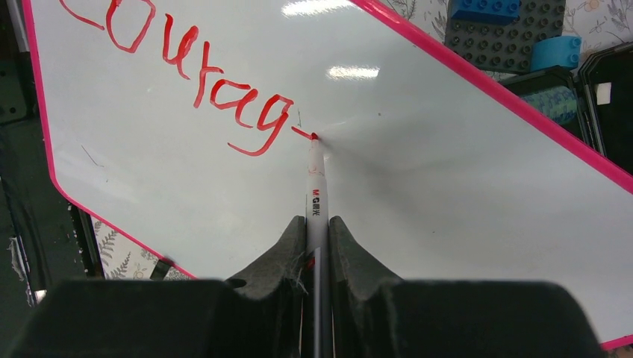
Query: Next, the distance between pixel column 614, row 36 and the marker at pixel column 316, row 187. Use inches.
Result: About 17.3 in apart.
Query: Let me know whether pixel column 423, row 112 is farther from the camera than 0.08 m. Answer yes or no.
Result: Yes
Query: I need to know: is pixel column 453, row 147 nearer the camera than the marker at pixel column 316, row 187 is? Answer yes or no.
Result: No
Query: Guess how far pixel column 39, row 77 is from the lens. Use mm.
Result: 232 mm.
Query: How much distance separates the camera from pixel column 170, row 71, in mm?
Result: The depth is 191 mm.
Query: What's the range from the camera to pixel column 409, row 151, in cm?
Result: Somewhere near 18.0 cm.
